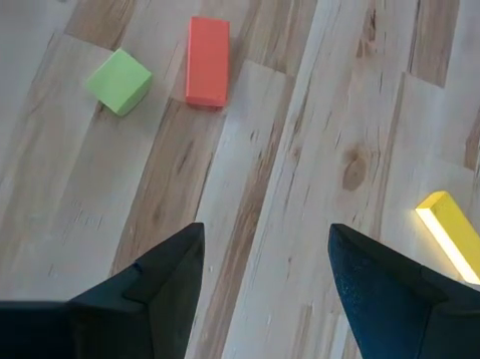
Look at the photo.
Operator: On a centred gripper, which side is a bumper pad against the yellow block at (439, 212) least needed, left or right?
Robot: left
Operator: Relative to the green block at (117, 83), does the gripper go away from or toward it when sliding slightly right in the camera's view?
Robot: away from
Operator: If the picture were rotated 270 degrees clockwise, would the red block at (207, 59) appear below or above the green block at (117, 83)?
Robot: above
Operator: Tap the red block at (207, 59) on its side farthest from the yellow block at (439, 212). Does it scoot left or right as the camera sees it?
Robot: right
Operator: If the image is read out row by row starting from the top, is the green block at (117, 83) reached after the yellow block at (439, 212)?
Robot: no
